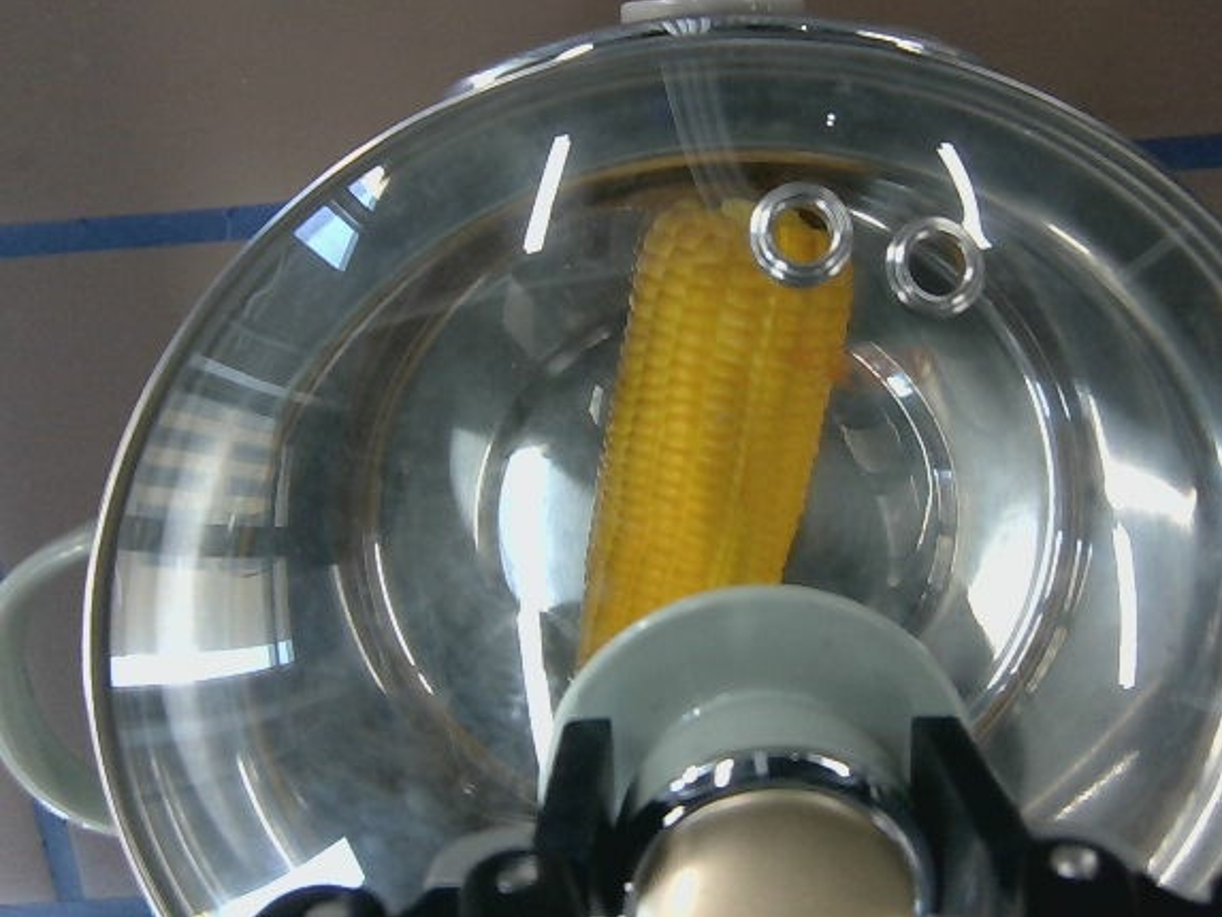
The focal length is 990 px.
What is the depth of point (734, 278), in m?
0.21
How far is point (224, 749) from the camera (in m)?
0.20
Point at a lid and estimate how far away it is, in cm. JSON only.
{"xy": [1088, 472], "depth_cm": 24.2}
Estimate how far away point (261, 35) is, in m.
0.28
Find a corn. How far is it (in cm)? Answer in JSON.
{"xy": [732, 355], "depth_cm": 21.3}
